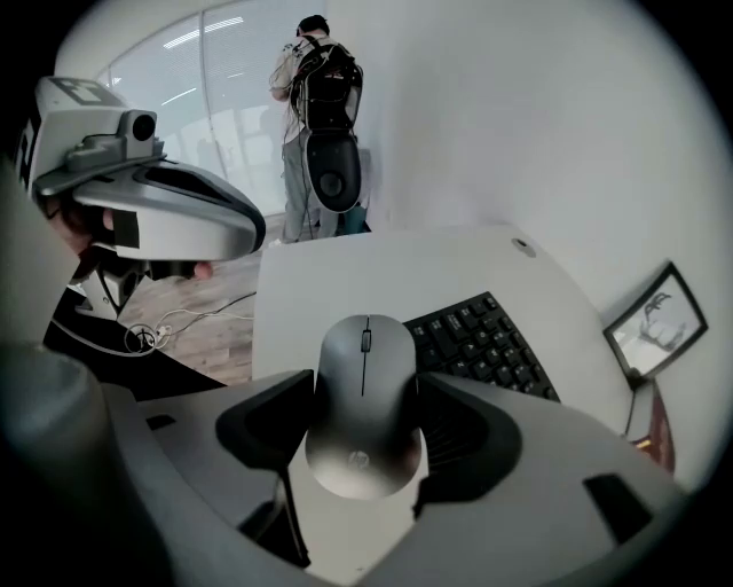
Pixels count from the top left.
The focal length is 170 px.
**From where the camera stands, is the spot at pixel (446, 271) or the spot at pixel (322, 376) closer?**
The spot at pixel (322, 376).

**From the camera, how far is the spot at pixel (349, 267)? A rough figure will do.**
9 inches.

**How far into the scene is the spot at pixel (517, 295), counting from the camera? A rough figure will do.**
8 inches.

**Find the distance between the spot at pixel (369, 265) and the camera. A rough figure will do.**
9 inches.

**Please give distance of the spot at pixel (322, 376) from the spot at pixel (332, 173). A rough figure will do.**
43 inches.

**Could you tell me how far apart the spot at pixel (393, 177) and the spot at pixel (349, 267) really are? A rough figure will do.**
39 inches.

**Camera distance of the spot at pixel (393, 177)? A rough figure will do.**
37 inches.

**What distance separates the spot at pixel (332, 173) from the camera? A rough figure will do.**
35 inches.

